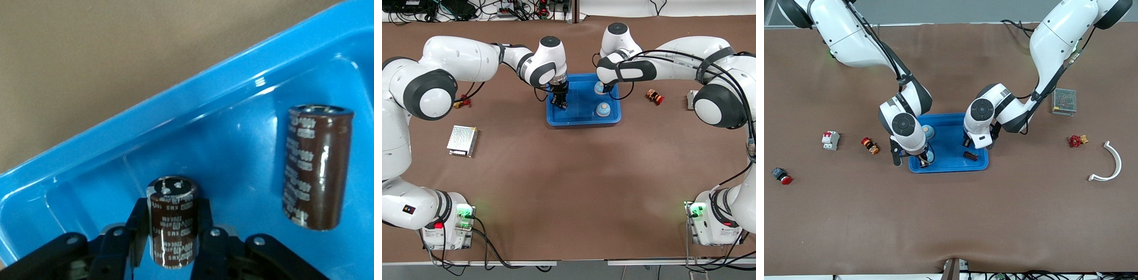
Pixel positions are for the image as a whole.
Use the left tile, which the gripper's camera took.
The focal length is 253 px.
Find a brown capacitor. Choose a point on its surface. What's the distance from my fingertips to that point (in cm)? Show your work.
Where the fingertips would meet: pixel (173, 222), depth ≈ 16.4 cm
Brown capacitor: pixel (172, 234), depth ≈ 13.8 cm
Ahead = object depth − fingertip depth = 13.8 − 16.4 = -2.6 cm
Right of the fingertips ≈ 0.2 cm
Down from the fingertips ≈ -0.3 cm
Distance = √(ahead² + right² + down²) = √((-2.6)² + 0.2² + (-0.3)²) = 2.6 cm
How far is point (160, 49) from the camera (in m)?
0.146
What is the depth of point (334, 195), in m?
0.124
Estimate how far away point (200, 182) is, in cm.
16.1
